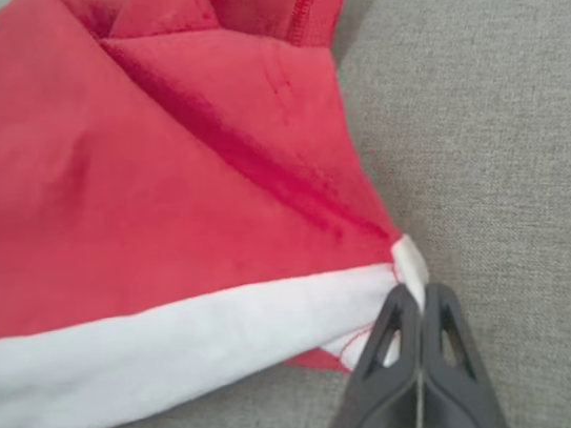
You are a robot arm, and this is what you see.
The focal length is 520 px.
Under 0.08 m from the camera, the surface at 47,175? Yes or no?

No

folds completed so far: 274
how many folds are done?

274 folds

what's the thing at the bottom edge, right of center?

It's a dark gray two-fingered gripper.

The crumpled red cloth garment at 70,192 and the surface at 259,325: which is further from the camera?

The crumpled red cloth garment at 70,192

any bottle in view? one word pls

No

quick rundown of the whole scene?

A red piece of fabric with a white border lies on a gray woven surface, filling most of the left side. A dark gray gripper comes in from the bottom and its tips are at the white corner of the fabric.

